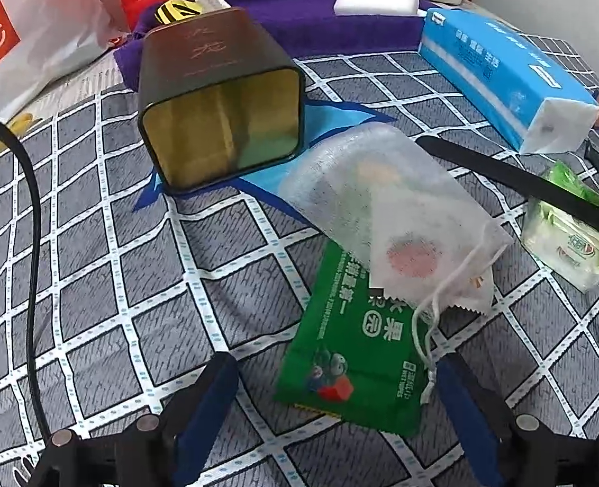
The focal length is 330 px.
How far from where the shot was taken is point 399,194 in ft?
0.515

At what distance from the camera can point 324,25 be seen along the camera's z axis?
230 mm

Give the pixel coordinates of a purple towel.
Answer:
(300,15)

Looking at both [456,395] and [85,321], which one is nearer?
[456,395]

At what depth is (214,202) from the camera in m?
0.170

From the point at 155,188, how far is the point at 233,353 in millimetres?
106

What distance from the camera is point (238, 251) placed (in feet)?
0.491

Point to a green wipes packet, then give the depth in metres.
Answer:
(342,359), 0.115 metres

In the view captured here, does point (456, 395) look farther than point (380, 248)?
No

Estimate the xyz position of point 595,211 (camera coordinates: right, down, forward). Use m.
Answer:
(0.172, -0.024, 0.132)

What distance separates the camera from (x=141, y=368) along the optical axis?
12.0 cm

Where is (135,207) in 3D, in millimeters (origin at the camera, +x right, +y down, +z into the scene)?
(-94, -22, 169)

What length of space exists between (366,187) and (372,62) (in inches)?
6.47

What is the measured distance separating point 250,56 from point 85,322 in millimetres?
149

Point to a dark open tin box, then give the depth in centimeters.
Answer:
(220, 105), 13.9 centimeters

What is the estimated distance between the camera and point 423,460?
0.097 m

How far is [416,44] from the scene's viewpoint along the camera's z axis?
26.3cm

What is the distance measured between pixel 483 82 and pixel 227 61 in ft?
0.610

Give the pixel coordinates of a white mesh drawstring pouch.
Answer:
(395, 211)

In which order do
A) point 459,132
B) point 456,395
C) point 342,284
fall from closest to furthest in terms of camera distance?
point 456,395, point 342,284, point 459,132

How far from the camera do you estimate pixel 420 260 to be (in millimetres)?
133
